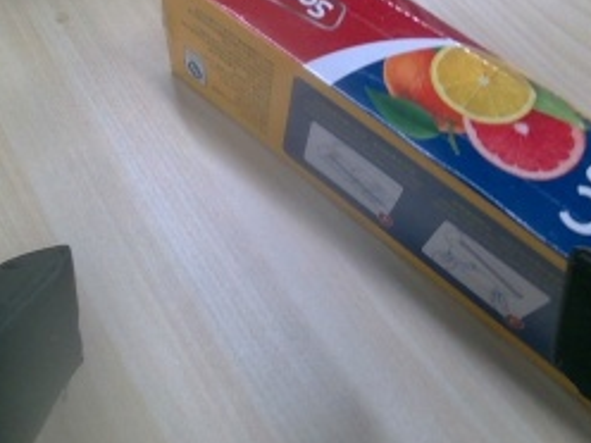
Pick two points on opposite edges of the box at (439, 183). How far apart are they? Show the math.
True size ≈ 6.8 cm
Opposite edges: (395, 250), (514, 71)
Size in the image = sqrt((514 - 395)^2 + (250 - 71)^2) = 215 px
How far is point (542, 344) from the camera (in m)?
0.16
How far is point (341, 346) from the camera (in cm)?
17.1
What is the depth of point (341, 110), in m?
0.16
